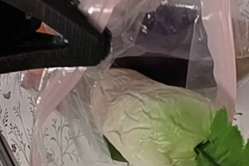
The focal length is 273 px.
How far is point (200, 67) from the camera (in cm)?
14.0
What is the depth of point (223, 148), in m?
0.102
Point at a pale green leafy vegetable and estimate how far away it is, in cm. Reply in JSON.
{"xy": [156, 123], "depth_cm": 12.5}
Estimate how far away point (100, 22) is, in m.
0.106
